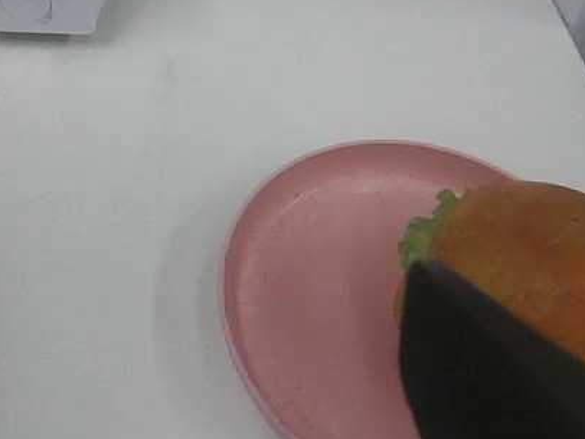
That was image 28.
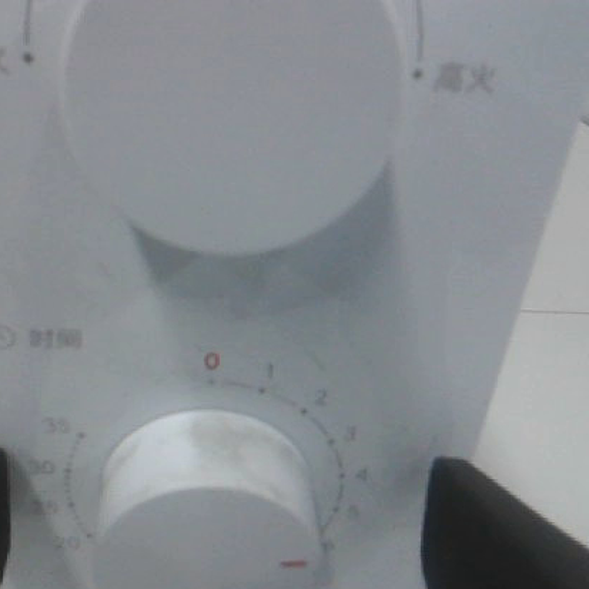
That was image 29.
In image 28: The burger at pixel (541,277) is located 7.4 inches from the end effector's fingertips.
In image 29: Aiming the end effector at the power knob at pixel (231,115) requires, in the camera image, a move up.
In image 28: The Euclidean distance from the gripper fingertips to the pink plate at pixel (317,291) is 10.8 inches.
